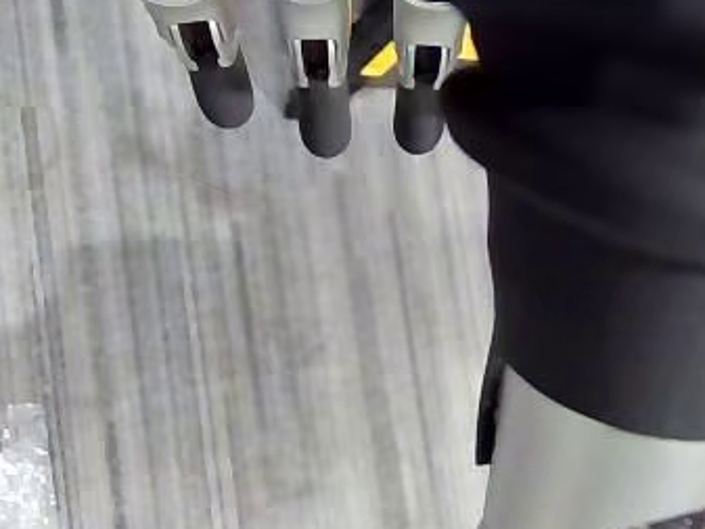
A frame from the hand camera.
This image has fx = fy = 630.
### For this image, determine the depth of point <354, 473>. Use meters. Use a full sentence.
From where the picture was taken, point <354, 473> is about 0.660 m away.

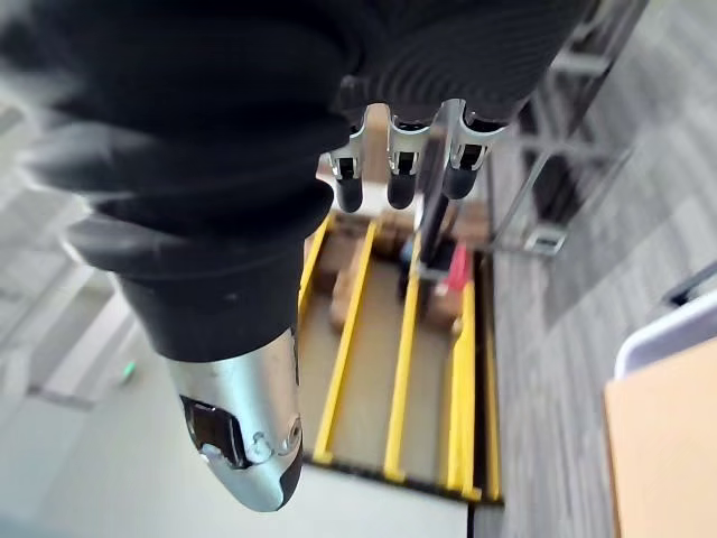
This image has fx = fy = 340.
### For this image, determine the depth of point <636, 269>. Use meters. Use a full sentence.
From where the picture was taken, point <636, 269> is about 1.105 m away.

